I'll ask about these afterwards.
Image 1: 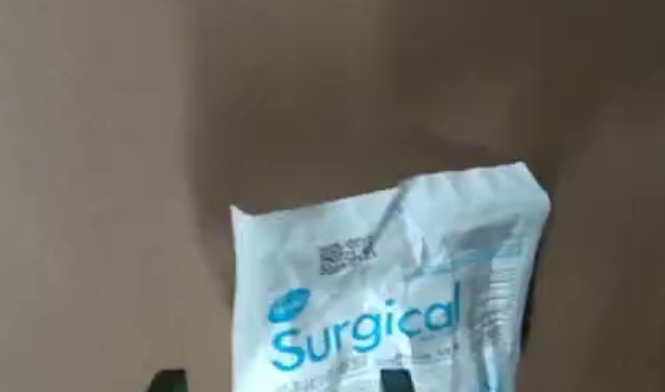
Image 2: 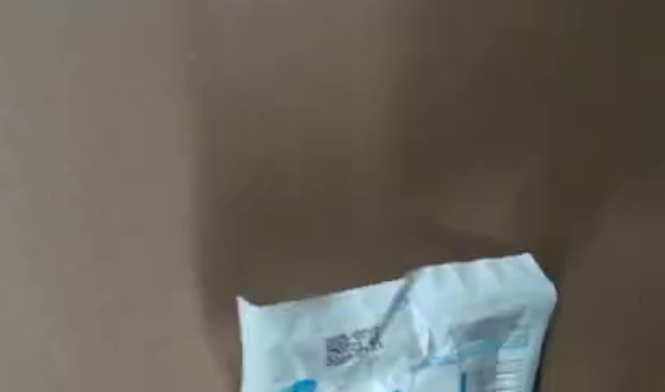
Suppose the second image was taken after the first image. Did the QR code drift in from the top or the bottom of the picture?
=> the top
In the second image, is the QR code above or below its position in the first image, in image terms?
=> below
